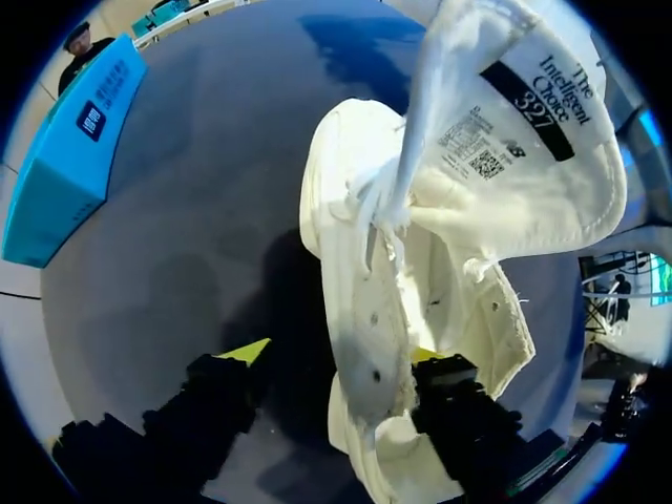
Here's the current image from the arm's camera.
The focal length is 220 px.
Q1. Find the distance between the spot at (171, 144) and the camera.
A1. 18 centimetres

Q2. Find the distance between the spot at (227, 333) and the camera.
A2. 15 centimetres

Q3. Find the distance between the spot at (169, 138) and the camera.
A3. 18 centimetres

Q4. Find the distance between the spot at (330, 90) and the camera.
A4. 20 centimetres

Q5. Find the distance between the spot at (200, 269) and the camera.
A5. 16 centimetres

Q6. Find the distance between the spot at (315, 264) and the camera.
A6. 17 centimetres

